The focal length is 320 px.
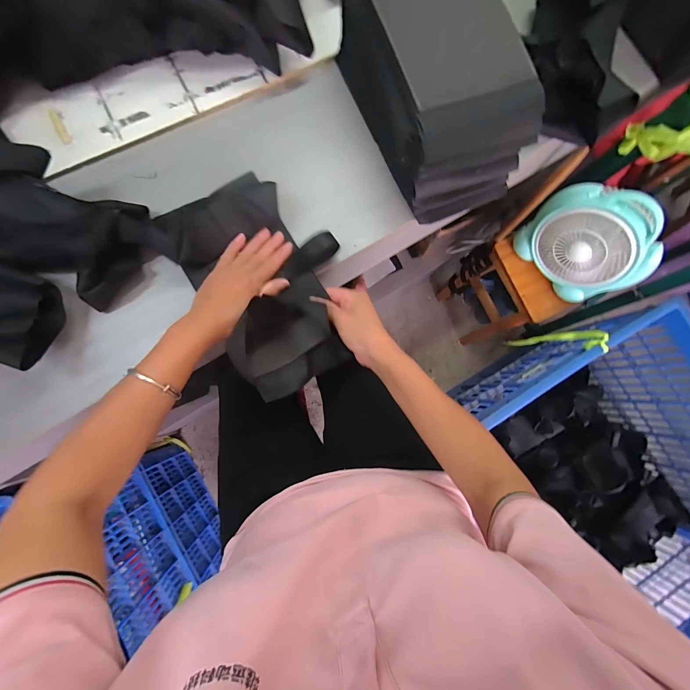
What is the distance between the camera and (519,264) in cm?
78.8

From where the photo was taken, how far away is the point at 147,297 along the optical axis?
437mm

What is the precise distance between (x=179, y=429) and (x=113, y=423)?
87.4 centimetres

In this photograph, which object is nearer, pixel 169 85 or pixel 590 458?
pixel 169 85

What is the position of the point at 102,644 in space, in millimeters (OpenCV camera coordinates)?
(-159, 196, 208)

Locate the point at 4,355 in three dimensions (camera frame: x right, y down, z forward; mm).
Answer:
(-372, 11, 347)

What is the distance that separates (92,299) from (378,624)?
45.9 centimetres

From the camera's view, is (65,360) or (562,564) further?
(65,360)

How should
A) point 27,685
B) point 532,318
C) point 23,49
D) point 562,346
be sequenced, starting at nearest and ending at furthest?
point 27,685
point 23,49
point 532,318
point 562,346

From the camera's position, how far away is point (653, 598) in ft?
3.049

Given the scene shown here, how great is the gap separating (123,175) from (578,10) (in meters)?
0.681

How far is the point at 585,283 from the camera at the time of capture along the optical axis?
755 millimetres

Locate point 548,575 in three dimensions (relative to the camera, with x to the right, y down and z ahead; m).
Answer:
(0.153, 0.173, 0.239)

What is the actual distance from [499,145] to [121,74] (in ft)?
1.769

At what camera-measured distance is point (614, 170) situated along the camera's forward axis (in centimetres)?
104.5

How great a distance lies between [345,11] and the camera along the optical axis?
432mm

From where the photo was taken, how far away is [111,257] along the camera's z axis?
39.1 centimetres

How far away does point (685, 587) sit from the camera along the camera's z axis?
0.920 metres

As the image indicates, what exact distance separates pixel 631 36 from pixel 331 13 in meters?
0.507

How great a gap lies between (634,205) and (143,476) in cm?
123.0

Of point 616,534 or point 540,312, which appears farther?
point 616,534

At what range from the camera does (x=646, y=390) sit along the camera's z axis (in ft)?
2.990

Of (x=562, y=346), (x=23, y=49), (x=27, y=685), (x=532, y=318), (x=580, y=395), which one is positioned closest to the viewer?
(x=27, y=685)
